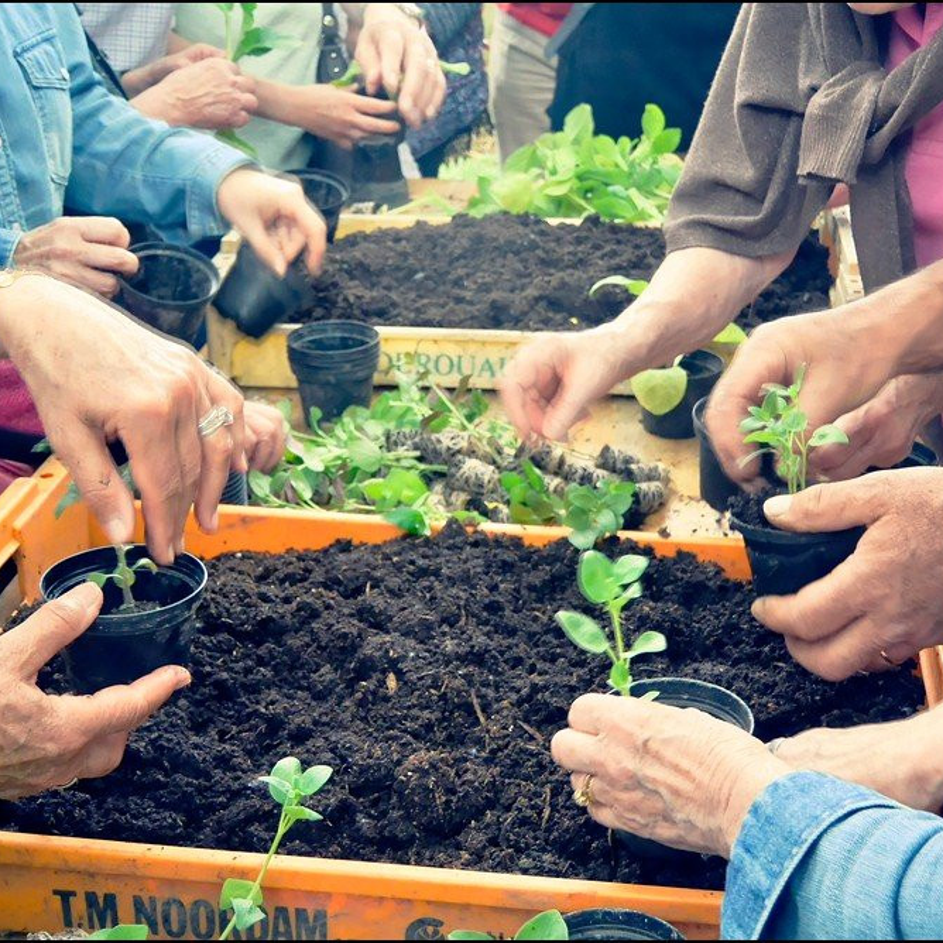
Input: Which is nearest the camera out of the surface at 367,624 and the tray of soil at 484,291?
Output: surface at 367,624
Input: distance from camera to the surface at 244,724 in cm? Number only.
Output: 98.0
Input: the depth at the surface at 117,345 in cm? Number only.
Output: 93.5
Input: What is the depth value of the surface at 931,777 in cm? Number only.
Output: 83.8
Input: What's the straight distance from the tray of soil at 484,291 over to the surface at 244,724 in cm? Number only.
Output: 61.9
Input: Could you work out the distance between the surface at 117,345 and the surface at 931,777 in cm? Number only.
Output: 41.4
